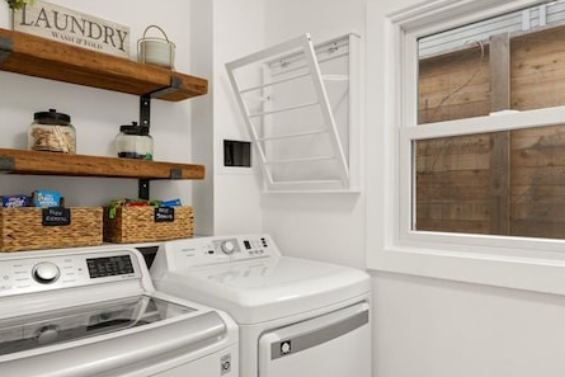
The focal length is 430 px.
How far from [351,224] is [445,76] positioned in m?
0.79

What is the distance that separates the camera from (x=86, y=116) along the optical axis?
2.12 m

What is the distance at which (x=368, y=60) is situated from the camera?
2.01m

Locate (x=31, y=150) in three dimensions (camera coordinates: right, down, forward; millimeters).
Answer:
(-965, -143, 1708)

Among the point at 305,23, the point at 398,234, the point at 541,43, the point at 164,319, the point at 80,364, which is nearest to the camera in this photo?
the point at 80,364

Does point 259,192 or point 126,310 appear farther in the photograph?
point 259,192

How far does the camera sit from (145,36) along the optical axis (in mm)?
2324

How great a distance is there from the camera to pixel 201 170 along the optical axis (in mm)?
2142

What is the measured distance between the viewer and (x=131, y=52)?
2260 mm

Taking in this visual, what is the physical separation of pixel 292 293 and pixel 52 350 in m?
0.74

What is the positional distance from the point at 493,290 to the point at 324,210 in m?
0.88

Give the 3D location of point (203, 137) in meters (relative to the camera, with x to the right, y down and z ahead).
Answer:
(-0.43, -0.27, 2.39)

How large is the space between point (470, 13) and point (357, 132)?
2.20 feet

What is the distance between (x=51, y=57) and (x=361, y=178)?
53.7 inches

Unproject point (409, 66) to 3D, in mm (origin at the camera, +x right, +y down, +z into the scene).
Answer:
(584, -556, 1984)

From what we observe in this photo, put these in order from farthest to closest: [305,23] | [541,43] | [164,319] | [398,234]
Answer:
1. [305,23]
2. [398,234]
3. [541,43]
4. [164,319]

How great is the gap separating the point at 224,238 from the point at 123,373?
100cm

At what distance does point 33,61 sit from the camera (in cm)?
175

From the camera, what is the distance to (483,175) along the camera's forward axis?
1755 millimetres

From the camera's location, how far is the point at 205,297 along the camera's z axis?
154 centimetres

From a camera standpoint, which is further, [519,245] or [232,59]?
[232,59]

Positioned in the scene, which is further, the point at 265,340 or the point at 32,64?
the point at 32,64

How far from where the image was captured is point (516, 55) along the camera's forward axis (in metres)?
1.69
